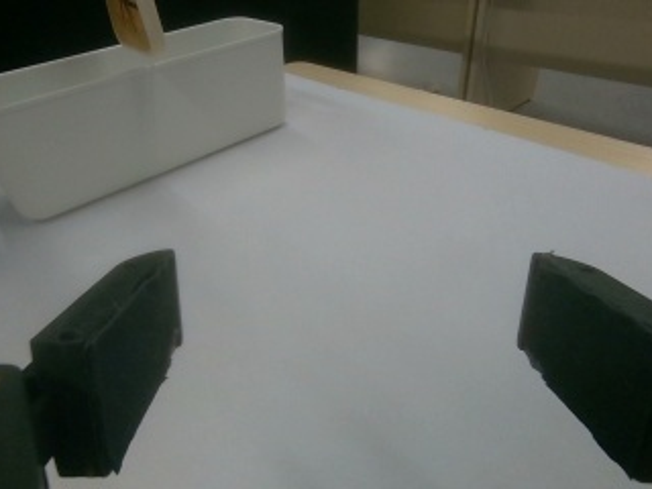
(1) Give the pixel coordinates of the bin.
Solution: (123, 113)
